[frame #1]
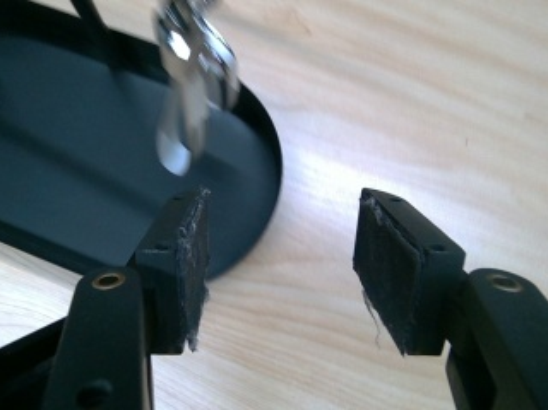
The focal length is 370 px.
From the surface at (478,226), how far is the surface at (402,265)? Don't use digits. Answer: two hundred fifteen millimetres
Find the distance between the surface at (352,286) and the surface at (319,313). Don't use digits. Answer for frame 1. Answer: twenty-eight millimetres
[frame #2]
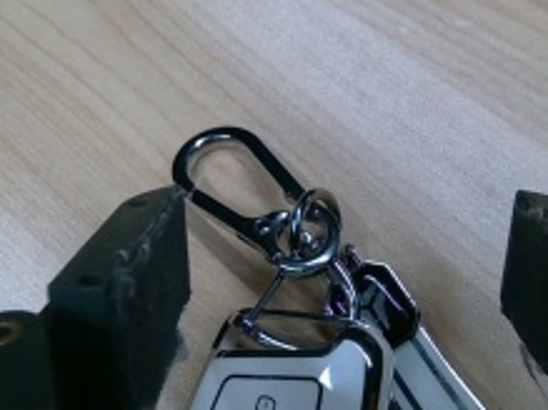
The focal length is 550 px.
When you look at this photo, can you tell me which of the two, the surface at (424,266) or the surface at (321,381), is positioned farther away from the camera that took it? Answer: the surface at (424,266)
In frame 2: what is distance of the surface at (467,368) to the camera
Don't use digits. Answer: one hundred fifteen millimetres
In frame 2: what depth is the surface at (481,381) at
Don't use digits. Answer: one hundred fourteen millimetres
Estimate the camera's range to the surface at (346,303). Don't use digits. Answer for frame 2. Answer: one hundred thirteen millimetres
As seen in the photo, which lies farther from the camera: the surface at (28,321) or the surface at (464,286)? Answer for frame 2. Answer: the surface at (464,286)
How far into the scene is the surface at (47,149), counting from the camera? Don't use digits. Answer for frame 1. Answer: two hundred fifty millimetres
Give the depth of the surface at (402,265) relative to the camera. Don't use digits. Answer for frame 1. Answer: eighty-two millimetres
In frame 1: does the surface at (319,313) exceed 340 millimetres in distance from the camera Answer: no
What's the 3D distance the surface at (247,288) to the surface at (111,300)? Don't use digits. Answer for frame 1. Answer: one hundred eighty-three millimetres
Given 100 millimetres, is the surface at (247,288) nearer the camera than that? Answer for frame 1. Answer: no
